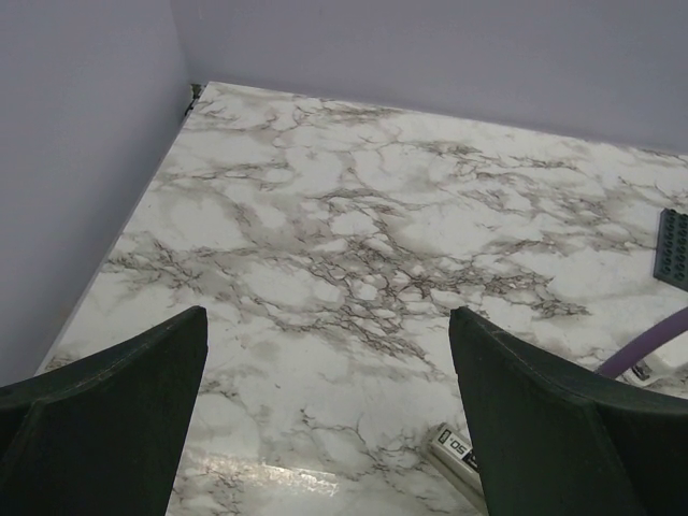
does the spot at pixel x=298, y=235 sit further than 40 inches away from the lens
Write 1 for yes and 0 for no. 0
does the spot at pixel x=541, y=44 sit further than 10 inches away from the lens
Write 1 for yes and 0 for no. 1
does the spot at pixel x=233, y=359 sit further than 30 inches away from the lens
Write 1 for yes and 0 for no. 0
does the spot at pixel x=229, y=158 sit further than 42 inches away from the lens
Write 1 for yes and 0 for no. 0
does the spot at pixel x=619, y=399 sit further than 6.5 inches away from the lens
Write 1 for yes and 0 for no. 0
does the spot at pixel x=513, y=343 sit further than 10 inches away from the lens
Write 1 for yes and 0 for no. 0
